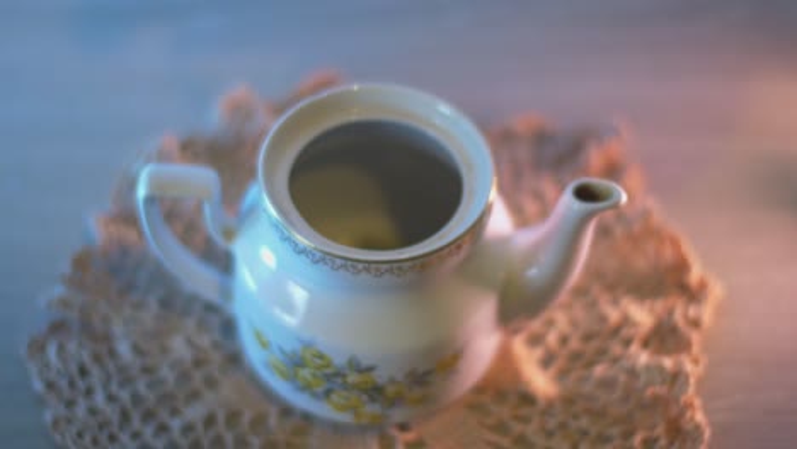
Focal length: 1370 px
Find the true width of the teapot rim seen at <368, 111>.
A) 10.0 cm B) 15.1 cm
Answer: A
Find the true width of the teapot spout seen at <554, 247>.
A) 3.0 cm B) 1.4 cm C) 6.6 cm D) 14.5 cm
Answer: A
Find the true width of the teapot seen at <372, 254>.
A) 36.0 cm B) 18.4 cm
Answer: B
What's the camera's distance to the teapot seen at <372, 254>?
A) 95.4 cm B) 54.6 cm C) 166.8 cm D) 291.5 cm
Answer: B
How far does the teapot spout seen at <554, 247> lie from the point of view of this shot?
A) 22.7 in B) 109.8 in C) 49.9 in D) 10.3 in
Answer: A
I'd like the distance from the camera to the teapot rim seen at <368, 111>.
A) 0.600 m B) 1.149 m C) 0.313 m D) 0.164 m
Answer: A
